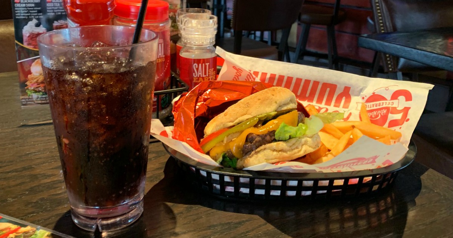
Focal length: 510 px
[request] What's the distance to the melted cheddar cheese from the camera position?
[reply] Approximately 52.6 cm
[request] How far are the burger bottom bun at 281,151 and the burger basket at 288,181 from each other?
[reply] Approximately 3.5 cm
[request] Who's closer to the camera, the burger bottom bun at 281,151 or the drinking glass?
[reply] The drinking glass
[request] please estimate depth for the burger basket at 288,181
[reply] Approximately 48.5 cm
